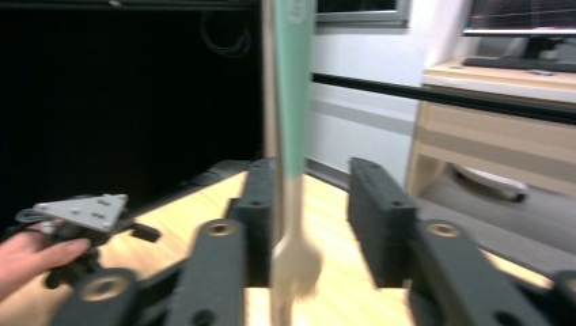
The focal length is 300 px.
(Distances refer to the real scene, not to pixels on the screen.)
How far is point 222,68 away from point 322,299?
136.6cm

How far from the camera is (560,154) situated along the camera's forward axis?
3.740ft

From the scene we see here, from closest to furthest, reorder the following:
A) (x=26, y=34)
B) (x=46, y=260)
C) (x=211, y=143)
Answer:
(x=46, y=260), (x=26, y=34), (x=211, y=143)

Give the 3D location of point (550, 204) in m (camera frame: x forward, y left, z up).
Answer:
(1.671, -1.509, -0.232)

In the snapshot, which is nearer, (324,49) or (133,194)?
(133,194)

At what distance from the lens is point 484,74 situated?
4.062ft

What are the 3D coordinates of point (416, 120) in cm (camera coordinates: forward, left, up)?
(147.0, -64.8, 21.8)

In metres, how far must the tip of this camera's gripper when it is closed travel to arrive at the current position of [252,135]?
1.74

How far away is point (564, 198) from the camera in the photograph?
5.628ft

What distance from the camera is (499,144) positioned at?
4.177ft

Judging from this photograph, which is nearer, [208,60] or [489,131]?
[489,131]

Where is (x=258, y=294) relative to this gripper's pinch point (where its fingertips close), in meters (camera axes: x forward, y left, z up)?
(0.308, 0.049, -0.178)

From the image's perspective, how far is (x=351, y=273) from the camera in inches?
17.79

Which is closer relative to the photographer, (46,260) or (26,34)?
(46,260)

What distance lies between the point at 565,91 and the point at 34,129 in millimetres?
1857

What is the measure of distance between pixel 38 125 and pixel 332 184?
4.910 ft

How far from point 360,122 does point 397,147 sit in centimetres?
25.1

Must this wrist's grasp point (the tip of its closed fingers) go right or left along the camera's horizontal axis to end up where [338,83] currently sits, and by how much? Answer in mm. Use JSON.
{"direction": "right", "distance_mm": 226}

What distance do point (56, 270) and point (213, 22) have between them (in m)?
1.35

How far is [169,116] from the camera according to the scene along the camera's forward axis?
4.591ft

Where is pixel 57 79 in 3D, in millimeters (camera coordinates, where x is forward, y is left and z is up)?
(1041, 816, 301)

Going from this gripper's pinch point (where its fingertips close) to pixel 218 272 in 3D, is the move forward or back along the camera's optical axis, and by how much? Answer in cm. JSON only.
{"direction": "back", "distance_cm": 5.2}

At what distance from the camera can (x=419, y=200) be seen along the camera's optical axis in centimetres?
172.9

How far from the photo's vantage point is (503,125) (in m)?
1.24

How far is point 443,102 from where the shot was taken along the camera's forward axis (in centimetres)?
105.8

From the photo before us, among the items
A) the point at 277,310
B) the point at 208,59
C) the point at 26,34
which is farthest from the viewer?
the point at 208,59

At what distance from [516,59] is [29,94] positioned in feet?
6.76
